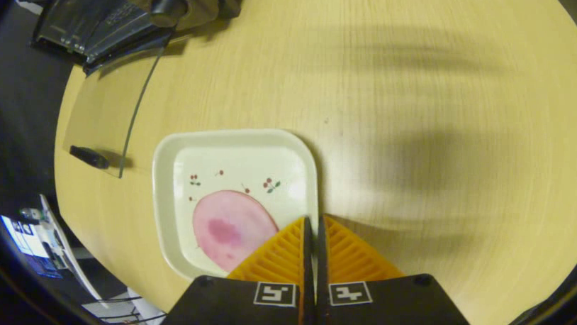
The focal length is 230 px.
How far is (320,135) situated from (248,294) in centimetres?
11.3

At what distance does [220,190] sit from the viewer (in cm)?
16.4

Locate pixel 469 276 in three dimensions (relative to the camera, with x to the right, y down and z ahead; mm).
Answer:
(125, 102, 104)

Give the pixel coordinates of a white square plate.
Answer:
(230, 171)

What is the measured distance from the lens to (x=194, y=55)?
191mm

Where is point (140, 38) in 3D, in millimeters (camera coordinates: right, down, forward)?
(-191, -162, 195)

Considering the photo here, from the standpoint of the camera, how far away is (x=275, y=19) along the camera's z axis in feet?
0.533

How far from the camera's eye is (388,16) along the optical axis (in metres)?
0.130

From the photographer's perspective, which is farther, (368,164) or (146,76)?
(146,76)

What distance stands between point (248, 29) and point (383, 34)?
12.0 cm

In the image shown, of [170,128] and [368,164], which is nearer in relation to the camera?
[368,164]

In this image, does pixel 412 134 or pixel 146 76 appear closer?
pixel 412 134

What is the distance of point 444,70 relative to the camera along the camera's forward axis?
0.117 metres

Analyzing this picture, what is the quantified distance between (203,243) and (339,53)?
0.647 feet

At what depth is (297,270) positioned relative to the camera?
96mm

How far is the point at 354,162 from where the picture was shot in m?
0.137

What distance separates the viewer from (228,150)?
0.163 m

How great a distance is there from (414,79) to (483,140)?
68 mm
